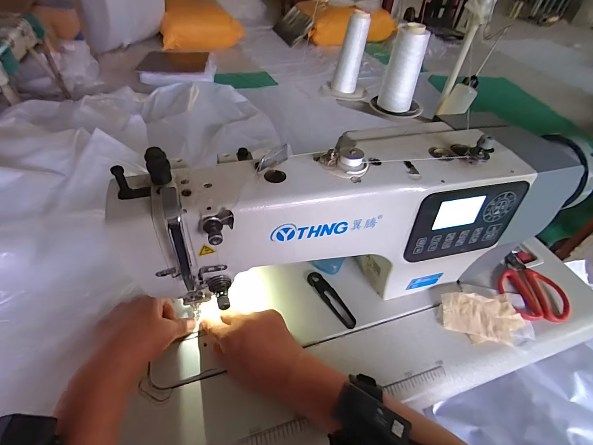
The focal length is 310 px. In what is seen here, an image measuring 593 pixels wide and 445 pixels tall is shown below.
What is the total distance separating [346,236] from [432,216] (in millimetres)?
104

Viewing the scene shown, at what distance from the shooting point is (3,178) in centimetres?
42.1

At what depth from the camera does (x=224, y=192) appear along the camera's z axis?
0.290 m

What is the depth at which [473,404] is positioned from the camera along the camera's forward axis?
27.68 inches

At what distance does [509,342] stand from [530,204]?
0.211m

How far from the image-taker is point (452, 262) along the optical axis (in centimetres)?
54.0

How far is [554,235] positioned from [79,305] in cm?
207.0

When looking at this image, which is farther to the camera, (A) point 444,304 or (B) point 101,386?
(A) point 444,304

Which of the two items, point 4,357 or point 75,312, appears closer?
point 4,357

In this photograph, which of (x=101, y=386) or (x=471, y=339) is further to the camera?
(x=471, y=339)

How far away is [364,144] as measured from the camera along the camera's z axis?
0.380 metres

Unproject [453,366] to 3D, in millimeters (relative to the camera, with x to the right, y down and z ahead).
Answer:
(215, 197, 422)

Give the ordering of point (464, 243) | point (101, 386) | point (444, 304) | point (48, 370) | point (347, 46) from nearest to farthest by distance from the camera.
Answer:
point (101, 386), point (48, 370), point (464, 243), point (444, 304), point (347, 46)

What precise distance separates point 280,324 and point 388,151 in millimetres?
248

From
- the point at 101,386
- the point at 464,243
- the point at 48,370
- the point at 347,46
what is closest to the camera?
the point at 101,386

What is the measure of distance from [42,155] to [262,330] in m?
0.429

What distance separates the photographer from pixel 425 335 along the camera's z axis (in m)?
0.445

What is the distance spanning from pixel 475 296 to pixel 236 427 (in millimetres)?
392

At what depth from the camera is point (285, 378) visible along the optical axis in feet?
1.155

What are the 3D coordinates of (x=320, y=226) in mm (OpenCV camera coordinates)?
(25, 4, 324)

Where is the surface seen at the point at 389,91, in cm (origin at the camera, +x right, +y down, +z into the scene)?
(21.2, -29.6, 70.7)

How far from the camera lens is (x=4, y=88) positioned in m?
1.517

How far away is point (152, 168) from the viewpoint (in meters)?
0.282
